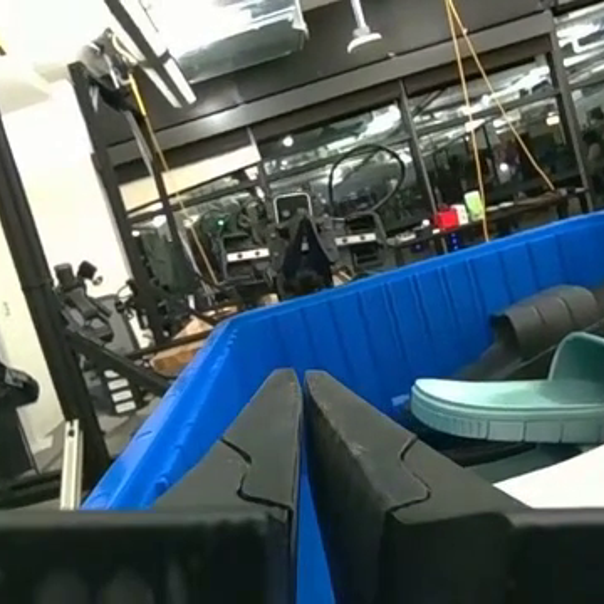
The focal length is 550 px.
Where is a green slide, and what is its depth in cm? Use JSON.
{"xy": [571, 408], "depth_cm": 38.0}
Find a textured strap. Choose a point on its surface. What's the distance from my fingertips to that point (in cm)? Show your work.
Where the fingertips would meet: pixel (315, 393), depth ≈ 10.9 cm
Textured strap: pixel (559, 311), depth ≈ 50.5 cm
Ahead = object depth − fingertip depth = 50.5 − 10.9 = 39.6 cm
Right of the fingertips ≈ 26.5 cm
Down from the fingertips ≈ -0.9 cm
Straight-line distance = √(ahead² + right² + down²) = √(39.6² + 26.5² + (-0.9)²) = 47.7 cm
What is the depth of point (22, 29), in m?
3.595
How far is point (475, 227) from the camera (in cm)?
542.9
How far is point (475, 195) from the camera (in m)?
5.398
